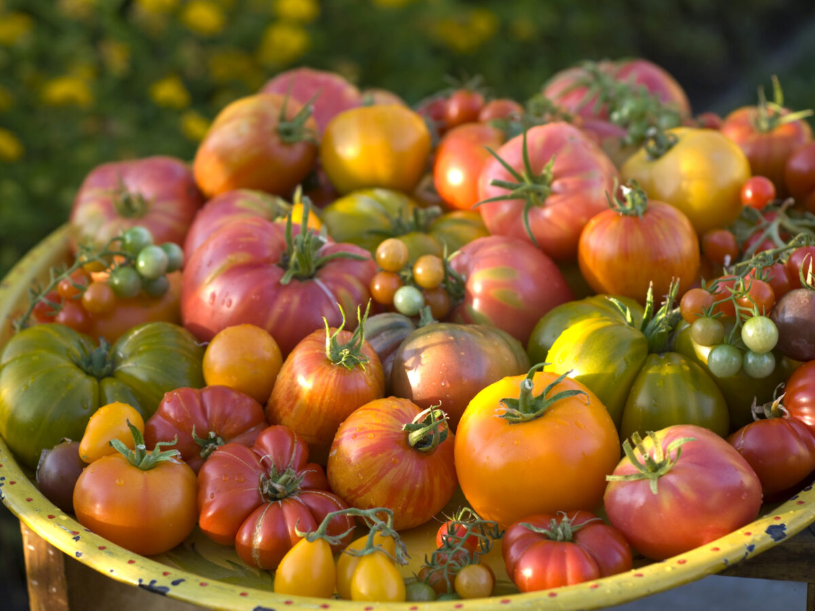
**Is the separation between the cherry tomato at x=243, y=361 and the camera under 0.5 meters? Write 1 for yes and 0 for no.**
0

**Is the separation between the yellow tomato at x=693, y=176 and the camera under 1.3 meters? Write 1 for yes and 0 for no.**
1

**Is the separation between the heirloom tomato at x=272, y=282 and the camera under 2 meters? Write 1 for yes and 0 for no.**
1

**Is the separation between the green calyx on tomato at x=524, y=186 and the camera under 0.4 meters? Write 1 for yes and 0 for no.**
0

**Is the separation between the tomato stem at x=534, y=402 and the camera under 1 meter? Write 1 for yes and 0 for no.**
1

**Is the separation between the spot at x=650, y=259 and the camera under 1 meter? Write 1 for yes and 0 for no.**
1

